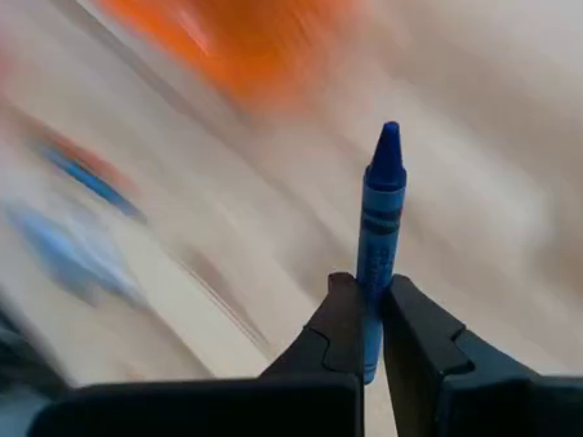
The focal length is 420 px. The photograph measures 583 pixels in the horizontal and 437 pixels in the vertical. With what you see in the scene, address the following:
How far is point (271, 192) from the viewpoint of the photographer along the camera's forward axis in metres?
0.291

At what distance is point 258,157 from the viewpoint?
29.6cm

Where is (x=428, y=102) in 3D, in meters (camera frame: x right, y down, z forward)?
(0.085, -0.072, 0.251)

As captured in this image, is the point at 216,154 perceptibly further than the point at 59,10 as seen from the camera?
No

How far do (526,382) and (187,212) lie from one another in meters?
0.295

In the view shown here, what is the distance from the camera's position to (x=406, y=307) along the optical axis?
0.265 ft

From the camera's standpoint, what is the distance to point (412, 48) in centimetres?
25.7

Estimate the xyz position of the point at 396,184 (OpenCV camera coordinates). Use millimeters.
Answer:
(22, -7, 85)

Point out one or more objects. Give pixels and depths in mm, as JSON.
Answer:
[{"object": "blue crayon", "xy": [377, 235], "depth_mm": 90}]

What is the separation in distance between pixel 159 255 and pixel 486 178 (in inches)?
9.31

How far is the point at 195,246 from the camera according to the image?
1.027 feet

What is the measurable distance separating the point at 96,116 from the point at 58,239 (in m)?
0.104

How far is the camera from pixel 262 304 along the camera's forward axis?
0.290 metres

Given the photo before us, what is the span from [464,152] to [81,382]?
335 millimetres

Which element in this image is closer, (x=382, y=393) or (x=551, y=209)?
(x=551, y=209)

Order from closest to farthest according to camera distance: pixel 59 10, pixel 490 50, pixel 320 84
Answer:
1. pixel 490 50
2. pixel 320 84
3. pixel 59 10

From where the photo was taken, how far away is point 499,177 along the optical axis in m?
0.233

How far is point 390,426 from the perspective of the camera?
0.827 feet
